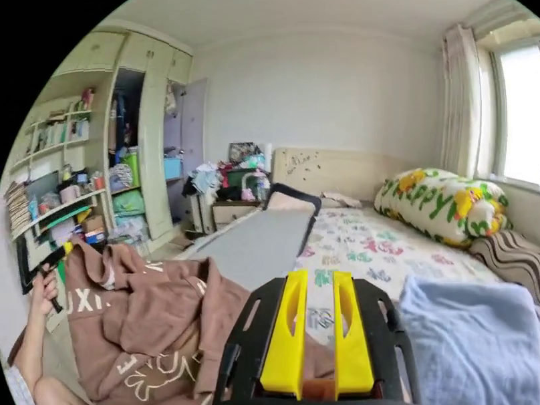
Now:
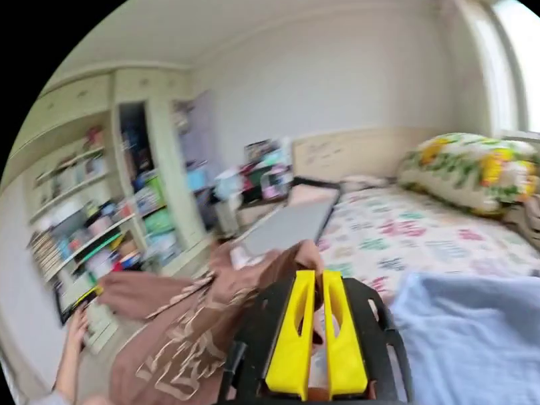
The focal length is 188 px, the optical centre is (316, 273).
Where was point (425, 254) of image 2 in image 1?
[406, 270]
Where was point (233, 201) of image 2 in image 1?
[209, 196]
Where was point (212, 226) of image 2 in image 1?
[180, 220]
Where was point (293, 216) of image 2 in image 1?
[273, 220]
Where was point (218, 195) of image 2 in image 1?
[196, 186]
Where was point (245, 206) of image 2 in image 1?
[220, 203]
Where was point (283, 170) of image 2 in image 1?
[264, 175]
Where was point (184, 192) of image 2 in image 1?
[159, 177]
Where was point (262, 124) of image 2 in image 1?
[253, 126]
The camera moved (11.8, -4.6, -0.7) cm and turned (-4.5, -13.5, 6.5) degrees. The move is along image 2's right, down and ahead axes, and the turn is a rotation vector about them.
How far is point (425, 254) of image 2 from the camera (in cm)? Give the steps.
Same point in image 1: (406, 270)
Lens distortion: too large to triangulate
Estimated depth: about 61.8 cm
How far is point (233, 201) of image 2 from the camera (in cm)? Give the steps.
Same point in image 1: (209, 196)
Lens distortion: too large to triangulate
Estimated depth: about 216.9 cm
